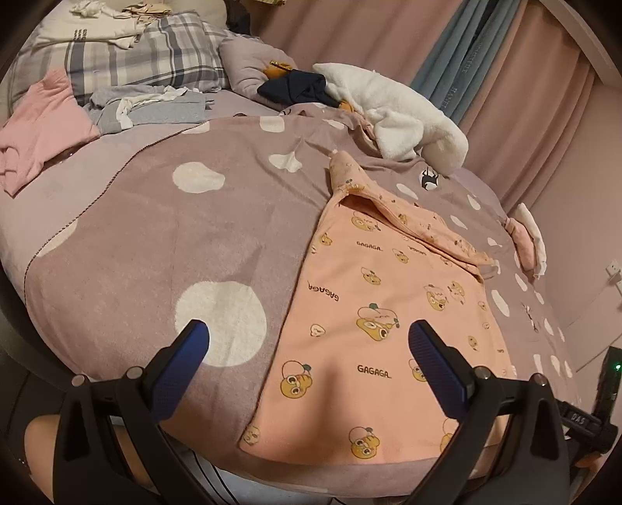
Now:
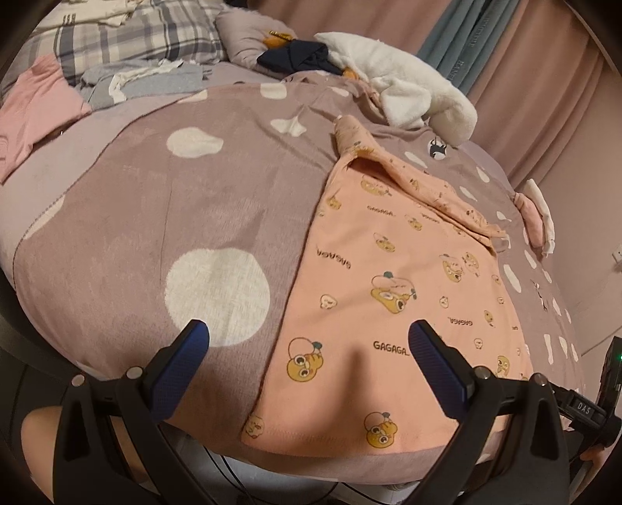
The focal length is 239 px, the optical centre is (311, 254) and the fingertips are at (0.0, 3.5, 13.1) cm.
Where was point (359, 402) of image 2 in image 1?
[344, 418]
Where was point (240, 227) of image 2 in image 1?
[240, 262]
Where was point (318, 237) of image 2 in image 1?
[309, 272]
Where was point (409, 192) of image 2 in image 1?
[397, 226]
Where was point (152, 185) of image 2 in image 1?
[160, 217]
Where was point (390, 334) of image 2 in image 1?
[373, 359]
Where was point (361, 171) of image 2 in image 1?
[352, 207]
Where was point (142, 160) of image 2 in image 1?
[150, 191]
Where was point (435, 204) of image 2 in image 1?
[423, 236]
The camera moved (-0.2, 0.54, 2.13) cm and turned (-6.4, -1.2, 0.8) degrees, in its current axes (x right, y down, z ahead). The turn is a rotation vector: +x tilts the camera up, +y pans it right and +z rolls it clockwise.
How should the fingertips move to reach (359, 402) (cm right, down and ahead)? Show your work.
In image 1: (344, 418)
Lens distortion: too large to triangulate
Estimated depth ≈ 11.6 cm
Right of the camera ≈ 2.8 cm
Down from the camera ≈ 8.5 cm
Offset = (right, down, depth) - fingertips = (2.8, 8.5, 11.6) - (0.0, 3.5, 13.1) = (2.8, 5.0, -1.5) cm
If I closed now, would that point be between the fingertips? no
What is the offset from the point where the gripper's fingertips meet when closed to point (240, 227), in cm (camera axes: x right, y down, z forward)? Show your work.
In image 1: (240, 262)
Lens distortion: small
Corrected for the turn = (240, 262) rotated by (6.4, 1.2, -0.8) degrees = (245, 236)
Shift in y = 236 - 227 = 9 px, too small to triangulate
Estimated depth ≈ 16.2 cm
Right of the camera ≈ -5.0 cm
Down from the camera ≈ -1.8 cm
Offset = (right, down, depth) - fingertips = (-5.0, -1.8, 16.2) - (0.0, 3.5, 13.1) = (-5.0, -5.3, 3.1) cm
If I closed now, would that point be between the fingertips? no
